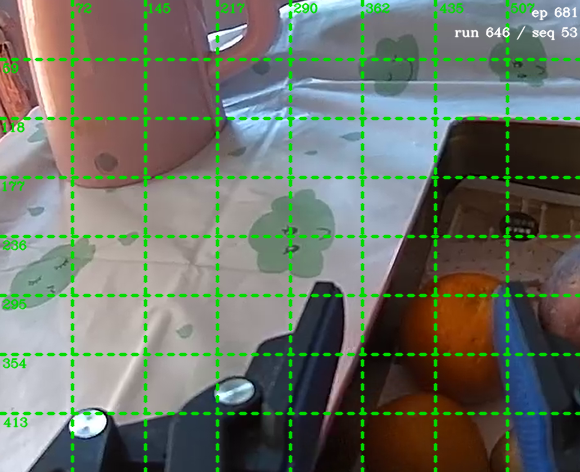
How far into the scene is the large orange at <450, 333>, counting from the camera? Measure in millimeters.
Roughly 146 mm.

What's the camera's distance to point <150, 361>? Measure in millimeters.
Looks like 209 mm.

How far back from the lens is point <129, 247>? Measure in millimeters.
Depth: 276 mm.

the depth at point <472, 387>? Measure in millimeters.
144 mm or so.

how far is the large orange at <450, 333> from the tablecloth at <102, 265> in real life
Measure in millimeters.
It's about 199 mm.

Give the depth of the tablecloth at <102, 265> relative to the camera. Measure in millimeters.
Its depth is about 270 mm.

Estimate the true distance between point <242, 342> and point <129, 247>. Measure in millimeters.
Roughly 105 mm in a straight line.

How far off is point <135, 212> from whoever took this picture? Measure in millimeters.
About 304 mm from the camera.

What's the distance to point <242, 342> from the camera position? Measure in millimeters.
It's about 207 mm away.

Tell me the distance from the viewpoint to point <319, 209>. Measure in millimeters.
Maybe 267 mm.

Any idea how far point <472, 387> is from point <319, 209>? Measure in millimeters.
I get 143 mm.

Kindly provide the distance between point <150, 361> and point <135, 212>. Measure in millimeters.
It's about 121 mm.

